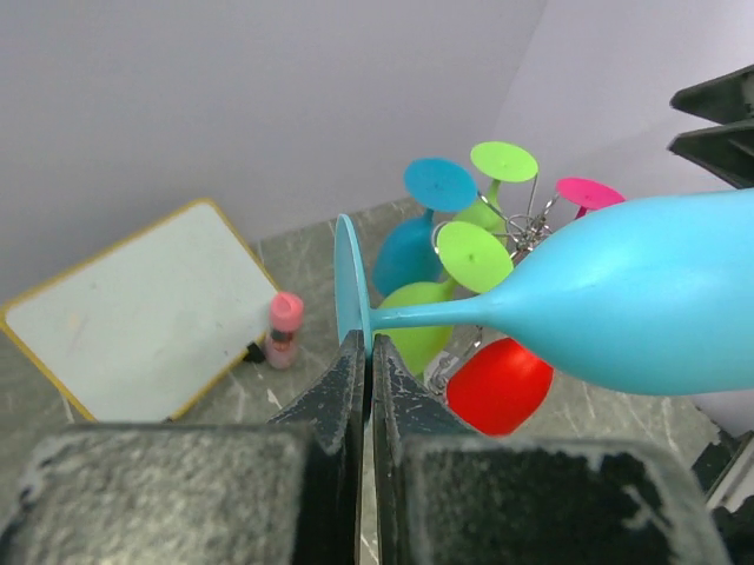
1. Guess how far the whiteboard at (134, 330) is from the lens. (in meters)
0.554m from the camera.
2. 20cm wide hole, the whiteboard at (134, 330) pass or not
no
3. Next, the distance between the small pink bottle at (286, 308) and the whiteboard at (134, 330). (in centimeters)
It comes to 18.4cm.
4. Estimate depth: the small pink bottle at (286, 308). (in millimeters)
Close to 572mm.
